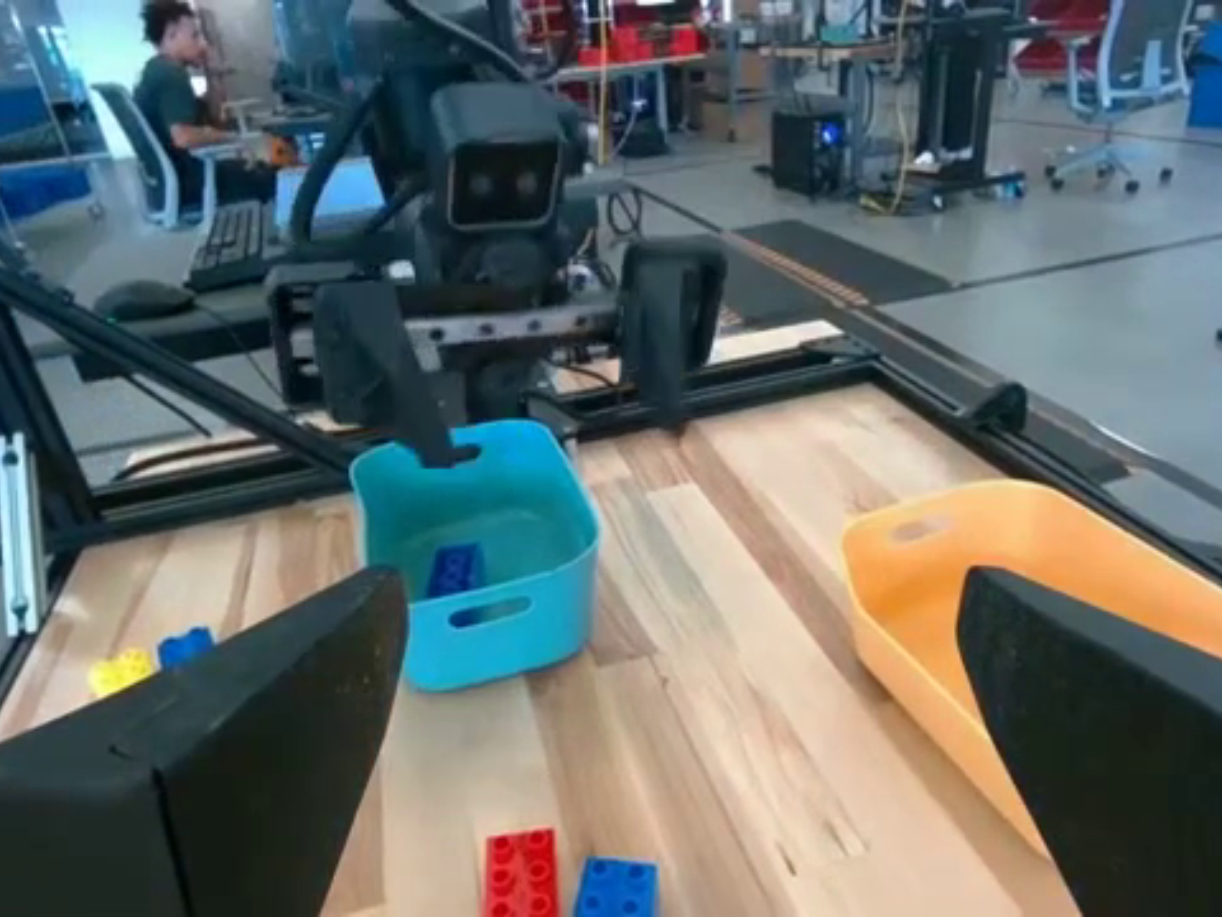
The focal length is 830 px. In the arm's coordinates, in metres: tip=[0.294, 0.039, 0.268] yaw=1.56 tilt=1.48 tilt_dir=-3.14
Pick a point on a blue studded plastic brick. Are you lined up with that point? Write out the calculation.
Blue studded plastic brick: pixel (617, 880)
Where the gripper would land, going straight down: below the picture
Offset right in the picture: about -0.044 m
Offset up in the picture: about 0.154 m
Picture right, in the arm's axes = (cos(yaw), sin(yaw)) = (cos(1.56), sin(1.56)) = (0.011, 1.000)
Picture up, in the arm's axes = (-sin(yaw), cos(yaw)) = (-1.000, 0.011)
Move = offset right * picture right + offset up * picture up = -0.044 * (0.011, 1.000) + 0.154 * (-1.000, 0.011) = (-0.154, -0.042) m
Goal = tip + move = (0.294, 0.039) + (-0.154, -0.042) = (0.140, -0.003) m
Length of the move = sqrt((-0.154)^2 + (-0.042)^2) = 0.160 m
Lined up (within 0.02 m)? 0.160 >= 0.02, so no
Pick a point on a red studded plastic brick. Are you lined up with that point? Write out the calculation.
Red studded plastic brick: pixel (523, 857)
Where the gripper would land, going straight down: below the picture
Offset right in the picture: about -0.087 m
Offset up in the picture: about 0.169 m
Picture right, in the arm's axes = (cos(yaw), sin(yaw)) = (cos(1.56), sin(1.56)) = (0.011, 1.000)
Picture up, in the arm's axes = (-sin(yaw), cos(yaw)) = (-1.000, 0.011)
Move = offset right * picture right + offset up * picture up = -0.087 * (0.011, 1.000) + 0.169 * (-1.000, 0.011) = (-0.170, -0.085) m
Goal = tip + move = (0.294, 0.039) + (-0.170, -0.085) = (0.124, -0.046) m
Length of the move = sqrt((-0.170)^2 + (-0.085)^2) = 0.190 m
Lined up (within 0.02 m)? 0.190 >= 0.02, so no
